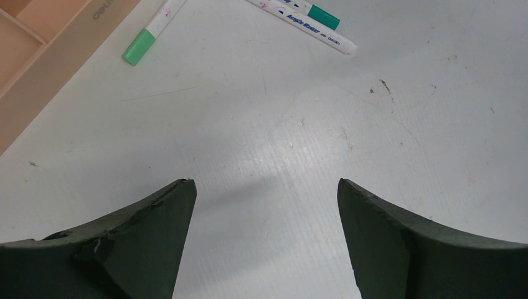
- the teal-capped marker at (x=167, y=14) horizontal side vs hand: left
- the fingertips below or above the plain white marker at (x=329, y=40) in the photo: below
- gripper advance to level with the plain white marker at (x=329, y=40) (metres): 0.17
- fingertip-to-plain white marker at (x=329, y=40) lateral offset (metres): right: 0.06
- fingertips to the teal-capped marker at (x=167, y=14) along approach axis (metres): 0.16
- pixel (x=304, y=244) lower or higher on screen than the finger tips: lower
